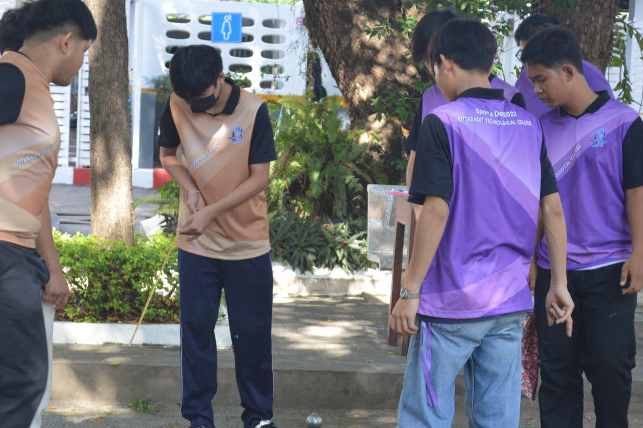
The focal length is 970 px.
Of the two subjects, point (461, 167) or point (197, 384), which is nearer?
point (461, 167)

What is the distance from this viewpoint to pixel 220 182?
4672 millimetres

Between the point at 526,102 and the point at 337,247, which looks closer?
the point at 526,102

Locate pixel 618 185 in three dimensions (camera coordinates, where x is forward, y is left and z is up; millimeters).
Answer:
(4329, -1306, 122)

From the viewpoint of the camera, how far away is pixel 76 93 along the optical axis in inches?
668

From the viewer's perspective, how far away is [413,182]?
344 centimetres

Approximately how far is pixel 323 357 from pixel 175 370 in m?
0.98

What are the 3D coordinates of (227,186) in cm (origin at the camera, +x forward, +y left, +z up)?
(468, 45, 13)

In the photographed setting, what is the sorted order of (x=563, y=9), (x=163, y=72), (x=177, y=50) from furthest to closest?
(x=163, y=72), (x=563, y=9), (x=177, y=50)

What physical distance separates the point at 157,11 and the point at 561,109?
1155cm

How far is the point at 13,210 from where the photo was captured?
133 inches

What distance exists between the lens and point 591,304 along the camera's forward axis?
4.37 m

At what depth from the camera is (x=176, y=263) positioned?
637 centimetres

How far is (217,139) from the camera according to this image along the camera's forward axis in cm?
466

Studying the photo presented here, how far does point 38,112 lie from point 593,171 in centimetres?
237

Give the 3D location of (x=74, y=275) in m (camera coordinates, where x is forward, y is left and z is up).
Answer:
(6.11, 1.57, -0.39)

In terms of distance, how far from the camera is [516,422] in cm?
363

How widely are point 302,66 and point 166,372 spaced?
426 inches

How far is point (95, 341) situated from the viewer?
6.00m

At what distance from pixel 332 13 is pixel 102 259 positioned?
3853mm

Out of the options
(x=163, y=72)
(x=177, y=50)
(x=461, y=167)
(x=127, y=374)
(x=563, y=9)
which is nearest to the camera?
(x=461, y=167)

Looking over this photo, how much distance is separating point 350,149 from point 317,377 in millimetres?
4011

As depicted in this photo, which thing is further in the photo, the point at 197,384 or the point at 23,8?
the point at 197,384
